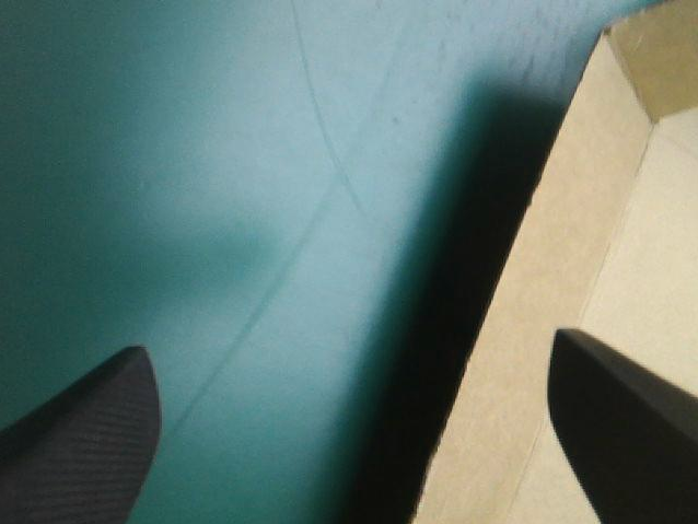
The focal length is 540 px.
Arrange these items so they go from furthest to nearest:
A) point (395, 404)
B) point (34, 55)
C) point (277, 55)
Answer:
point (395, 404), point (277, 55), point (34, 55)

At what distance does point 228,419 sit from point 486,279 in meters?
0.135

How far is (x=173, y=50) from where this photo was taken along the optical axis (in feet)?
0.646

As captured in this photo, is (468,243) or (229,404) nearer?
(229,404)

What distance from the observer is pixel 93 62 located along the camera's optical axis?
18.8 centimetres

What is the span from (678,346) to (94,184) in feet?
1.069

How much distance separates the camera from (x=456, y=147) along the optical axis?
250 mm

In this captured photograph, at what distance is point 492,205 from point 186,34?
0.155 metres

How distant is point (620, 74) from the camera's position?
0.827 ft

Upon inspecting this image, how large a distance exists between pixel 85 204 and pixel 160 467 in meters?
0.104

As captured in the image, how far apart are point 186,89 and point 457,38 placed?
12.5cm

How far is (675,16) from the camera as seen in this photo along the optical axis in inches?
8.60

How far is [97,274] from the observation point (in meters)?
0.195

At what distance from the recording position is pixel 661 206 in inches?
12.12

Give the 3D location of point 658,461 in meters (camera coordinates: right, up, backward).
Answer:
(0.046, -0.030, -0.084)

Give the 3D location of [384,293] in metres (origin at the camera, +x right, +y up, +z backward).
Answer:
(0.016, -0.014, -0.243)

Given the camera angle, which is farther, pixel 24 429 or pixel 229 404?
pixel 229 404

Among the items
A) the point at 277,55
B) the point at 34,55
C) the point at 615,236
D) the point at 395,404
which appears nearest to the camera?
the point at 34,55

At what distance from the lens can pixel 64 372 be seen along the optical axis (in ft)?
0.638

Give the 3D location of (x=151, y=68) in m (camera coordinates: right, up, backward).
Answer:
(-0.072, 0.071, -0.195)

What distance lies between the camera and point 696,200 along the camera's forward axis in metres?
0.319

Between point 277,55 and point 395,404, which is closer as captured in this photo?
point 277,55

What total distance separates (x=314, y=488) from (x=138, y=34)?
0.196m
